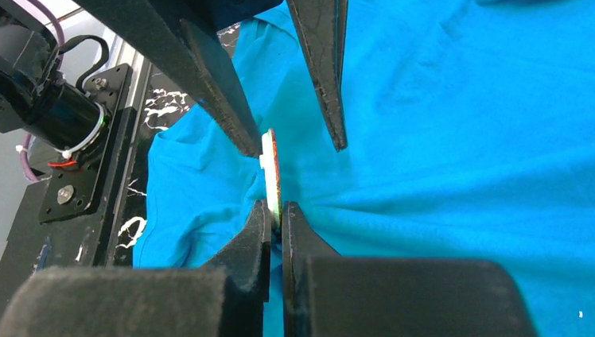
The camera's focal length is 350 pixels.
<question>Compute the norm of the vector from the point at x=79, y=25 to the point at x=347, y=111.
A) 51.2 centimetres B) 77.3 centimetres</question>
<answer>A) 51.2 centimetres</answer>
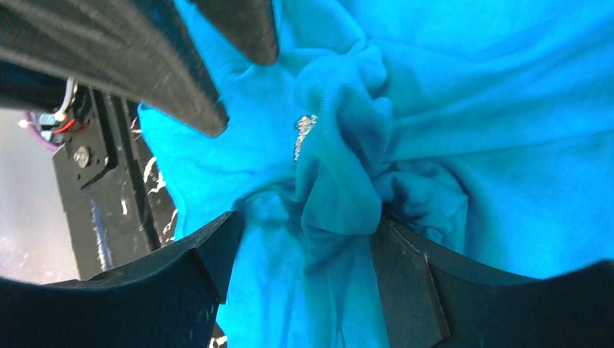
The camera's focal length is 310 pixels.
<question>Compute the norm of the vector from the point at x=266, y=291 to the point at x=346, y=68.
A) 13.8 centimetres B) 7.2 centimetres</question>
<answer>A) 13.8 centimetres</answer>
